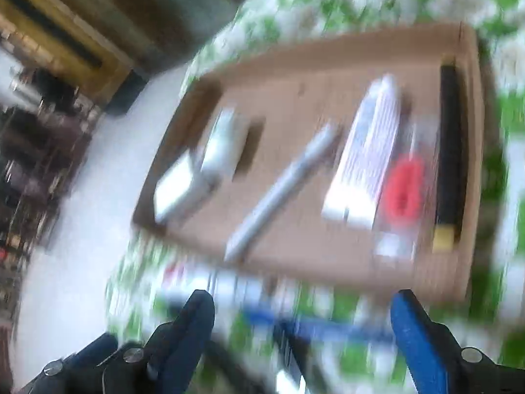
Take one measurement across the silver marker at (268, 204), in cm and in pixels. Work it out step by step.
Actual size ≈ 13.6 cm
Edges: (224, 258), (335, 126)
Apparent size = √((335 - 224)² + (258 - 126)²) = 172 px
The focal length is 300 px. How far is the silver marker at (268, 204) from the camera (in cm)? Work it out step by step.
Distance = focal length × actual size / apparent size = 300 × 13.6 / 172 = 23.7 cm
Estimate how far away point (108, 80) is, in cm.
196.1
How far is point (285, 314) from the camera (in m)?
0.195
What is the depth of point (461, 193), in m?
0.154
